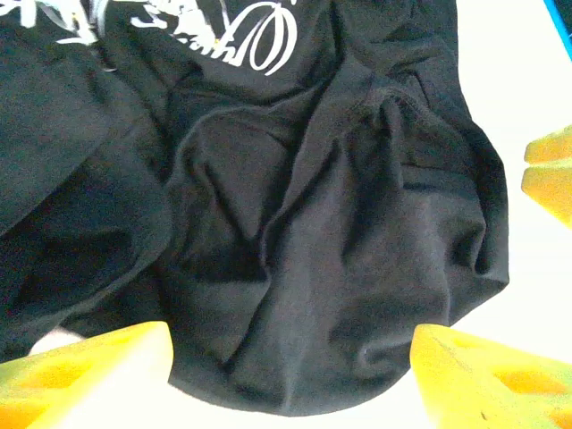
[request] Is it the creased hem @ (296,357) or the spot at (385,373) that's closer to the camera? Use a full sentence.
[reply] Comparing the creased hem @ (296,357) with the spot at (385,373), the nearer to the camera is the creased hem @ (296,357).
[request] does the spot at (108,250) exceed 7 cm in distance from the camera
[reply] yes
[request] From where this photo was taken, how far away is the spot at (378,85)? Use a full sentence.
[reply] The spot at (378,85) lies at roughly 21.5 cm from the camera.
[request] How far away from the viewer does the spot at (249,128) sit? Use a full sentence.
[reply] The camera sees the spot at (249,128) at a depth of 22.7 cm.
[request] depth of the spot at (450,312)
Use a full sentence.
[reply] From where the picture was taken, the spot at (450,312) is about 24.0 cm away.
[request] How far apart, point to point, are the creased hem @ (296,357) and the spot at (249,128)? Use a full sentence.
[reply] The distance separating the creased hem @ (296,357) and the spot at (249,128) is roughly 14.2 cm.
